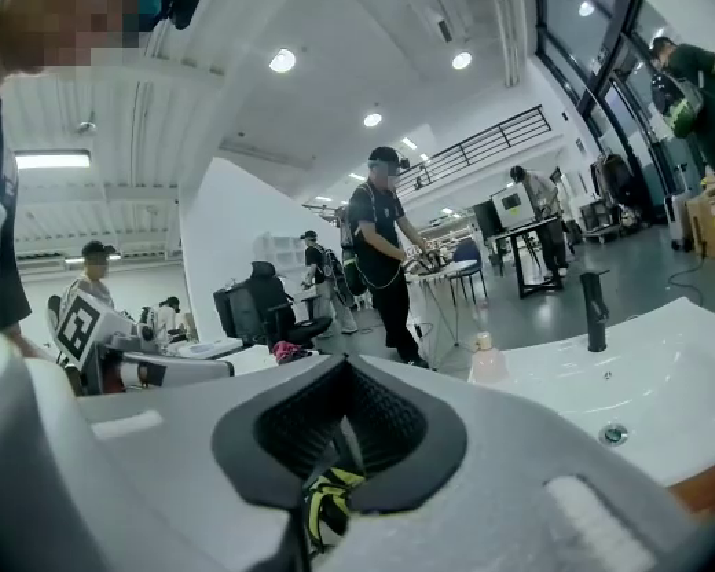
- How far apart, point to point, are the surface at (345, 176) and the surface at (484, 233)? Reply in plain English.
- The real-world distance between the surface at (345, 176) and the surface at (484, 233) is approximately 639 cm.
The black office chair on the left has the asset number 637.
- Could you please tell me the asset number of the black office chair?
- 637
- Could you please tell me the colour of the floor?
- Grey
- Work out how far the pale bottle at (487, 358) is from the surface at (436, 107). Reply in plain English.
- In the real scene, the pale bottle at (487, 358) and the surface at (436, 107) are separated by 731 cm, point to point.
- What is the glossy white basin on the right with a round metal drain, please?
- A sink
- Measure the surface at (259, 282) to the surface at (161, 195), straight line. Reply in plain English.
- The straight-line distance between the surface at (259, 282) and the surface at (161, 195) is 191 cm.
- How far is it from the surface at (274, 88) over to the surface at (234, 299)? Reply in plain English.
- The surface at (274, 88) and the surface at (234, 299) are 472 cm apart.
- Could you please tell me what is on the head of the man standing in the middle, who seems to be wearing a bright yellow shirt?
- His shirt is dark, and he's wearing a cap.
